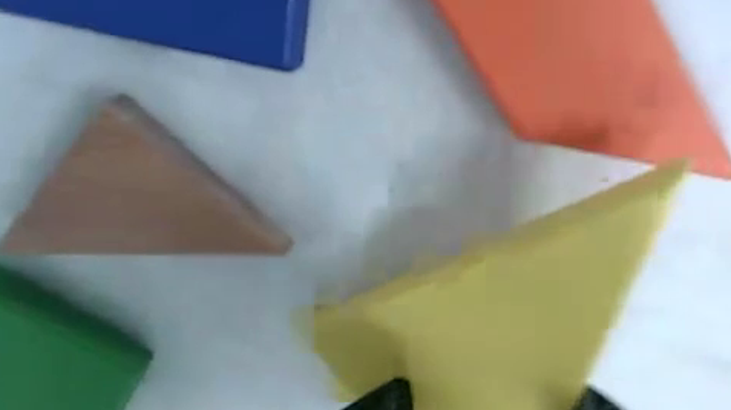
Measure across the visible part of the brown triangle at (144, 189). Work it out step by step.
Real span ≈ 2.0 cm
Edges: (144, 109), (144, 254)
Span in pixels = 254 − 109 = 145 px
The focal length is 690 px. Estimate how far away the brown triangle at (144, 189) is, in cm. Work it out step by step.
Depth = focal length × real span ÷ span in pixels = 690 × 2.0 ÷ 145 = 9.5 cm
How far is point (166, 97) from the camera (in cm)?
8.8
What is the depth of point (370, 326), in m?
0.10
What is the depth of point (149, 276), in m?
0.10
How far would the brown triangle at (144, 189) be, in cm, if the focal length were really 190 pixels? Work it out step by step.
Depth = focal length × real span ÷ span in pixels = 190 × 2.0 ÷ 145 = 2.6 cm
